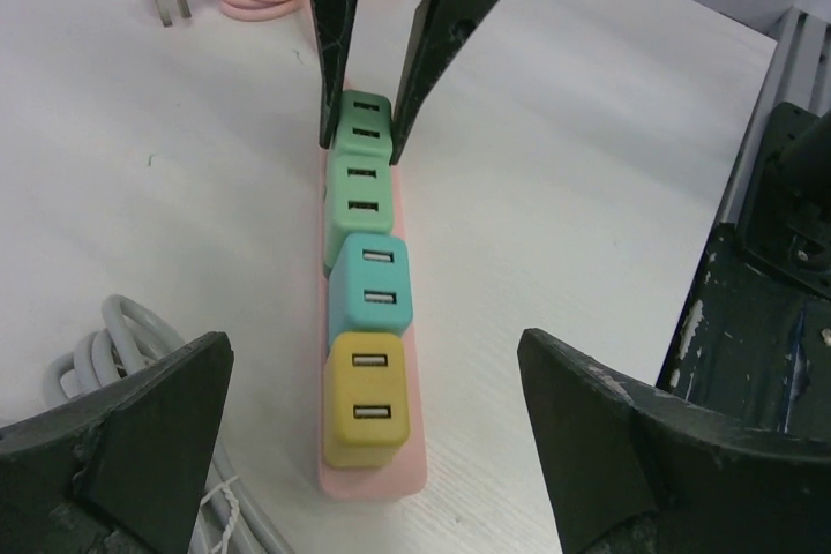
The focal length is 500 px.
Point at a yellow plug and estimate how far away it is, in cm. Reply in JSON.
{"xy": [365, 380], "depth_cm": 16.8}
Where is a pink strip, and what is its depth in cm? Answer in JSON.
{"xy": [392, 481], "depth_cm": 19.9}
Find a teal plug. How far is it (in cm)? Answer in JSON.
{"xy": [368, 302], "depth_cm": 18.2}
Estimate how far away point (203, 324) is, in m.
0.245
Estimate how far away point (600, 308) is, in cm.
29.0
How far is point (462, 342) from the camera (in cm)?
26.3
